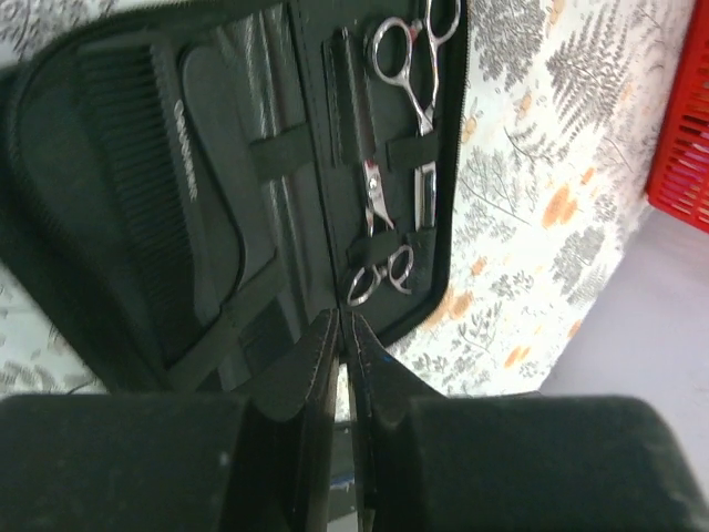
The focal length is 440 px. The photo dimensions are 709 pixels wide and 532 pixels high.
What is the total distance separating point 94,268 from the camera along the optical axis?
0.120 metres

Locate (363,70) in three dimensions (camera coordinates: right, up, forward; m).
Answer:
(0.008, 0.085, 0.185)

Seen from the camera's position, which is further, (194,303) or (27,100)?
(194,303)

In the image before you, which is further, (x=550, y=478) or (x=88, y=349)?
(x=88, y=349)

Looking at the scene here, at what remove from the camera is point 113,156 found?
0.115 meters

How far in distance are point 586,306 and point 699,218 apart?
0.647 ft

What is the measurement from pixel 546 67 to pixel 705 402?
618 mm

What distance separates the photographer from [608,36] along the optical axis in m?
0.330

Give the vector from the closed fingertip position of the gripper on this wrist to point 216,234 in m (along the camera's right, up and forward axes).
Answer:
(-0.047, 0.031, 0.013)

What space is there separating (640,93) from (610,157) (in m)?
0.065

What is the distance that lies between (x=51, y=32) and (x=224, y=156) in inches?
2.29

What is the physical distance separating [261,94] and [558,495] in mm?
162

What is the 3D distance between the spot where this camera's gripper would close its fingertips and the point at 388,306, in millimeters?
139

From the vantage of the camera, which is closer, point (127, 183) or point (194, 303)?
point (127, 183)

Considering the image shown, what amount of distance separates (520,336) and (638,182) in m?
0.258

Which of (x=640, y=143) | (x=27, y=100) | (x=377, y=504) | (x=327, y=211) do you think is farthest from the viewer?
(x=640, y=143)

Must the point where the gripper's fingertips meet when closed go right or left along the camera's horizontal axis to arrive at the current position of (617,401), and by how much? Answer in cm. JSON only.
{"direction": "right", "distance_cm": 2.3}

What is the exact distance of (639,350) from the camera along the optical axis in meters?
0.692

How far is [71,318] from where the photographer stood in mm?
121

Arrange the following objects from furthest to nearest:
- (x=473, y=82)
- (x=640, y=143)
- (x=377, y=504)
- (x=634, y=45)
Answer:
(x=640, y=143), (x=634, y=45), (x=473, y=82), (x=377, y=504)

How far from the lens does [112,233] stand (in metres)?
0.121

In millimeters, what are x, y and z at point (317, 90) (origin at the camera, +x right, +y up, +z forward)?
(-12, 74, 178)

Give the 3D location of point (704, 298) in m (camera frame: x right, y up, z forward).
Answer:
(0.541, -0.043, 0.648)

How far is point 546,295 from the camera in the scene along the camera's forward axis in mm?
528

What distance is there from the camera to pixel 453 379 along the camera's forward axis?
1.500 feet

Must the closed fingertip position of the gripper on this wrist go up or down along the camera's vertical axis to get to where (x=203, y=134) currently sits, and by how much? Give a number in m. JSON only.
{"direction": "up", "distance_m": 0.062}

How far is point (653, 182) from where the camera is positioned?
0.571 m
